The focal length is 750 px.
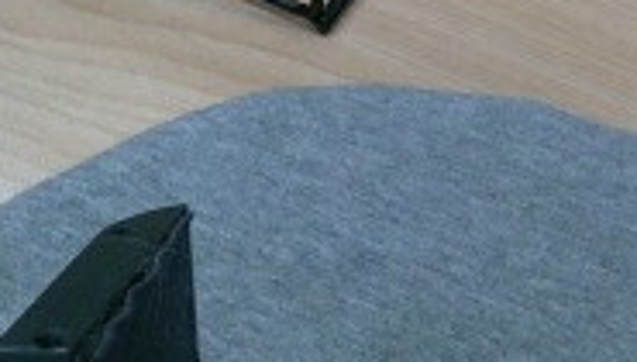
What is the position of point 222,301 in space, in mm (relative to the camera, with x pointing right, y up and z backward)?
(-19, -24, -149)

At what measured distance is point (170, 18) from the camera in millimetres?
194

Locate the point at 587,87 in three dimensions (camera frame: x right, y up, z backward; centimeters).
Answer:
(6.8, 2.3, -18.5)

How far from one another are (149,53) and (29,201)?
0.05 meters

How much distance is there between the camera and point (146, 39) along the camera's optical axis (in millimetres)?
190

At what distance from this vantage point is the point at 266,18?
195 mm

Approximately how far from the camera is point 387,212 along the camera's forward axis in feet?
0.52

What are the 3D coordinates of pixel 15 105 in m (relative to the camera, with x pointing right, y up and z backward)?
(-0.070, 0.017, -0.179)

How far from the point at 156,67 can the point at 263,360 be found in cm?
8.0

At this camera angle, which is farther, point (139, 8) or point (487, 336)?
point (139, 8)

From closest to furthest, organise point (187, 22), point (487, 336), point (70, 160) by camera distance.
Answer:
1. point (487, 336)
2. point (70, 160)
3. point (187, 22)

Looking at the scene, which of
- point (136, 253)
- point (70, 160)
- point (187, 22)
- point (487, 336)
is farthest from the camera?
point (187, 22)

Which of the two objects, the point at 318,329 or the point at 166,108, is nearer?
the point at 318,329

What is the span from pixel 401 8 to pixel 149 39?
0.213ft

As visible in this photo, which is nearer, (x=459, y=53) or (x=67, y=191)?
(x=67, y=191)

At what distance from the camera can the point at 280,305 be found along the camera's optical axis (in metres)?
0.15

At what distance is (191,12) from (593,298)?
0.396 feet

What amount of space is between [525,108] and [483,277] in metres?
0.04

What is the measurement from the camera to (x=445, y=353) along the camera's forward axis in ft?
0.47

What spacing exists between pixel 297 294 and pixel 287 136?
0.04m

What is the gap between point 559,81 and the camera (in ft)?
0.61

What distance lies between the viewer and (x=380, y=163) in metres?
0.17

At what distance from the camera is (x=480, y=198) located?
0.529 ft
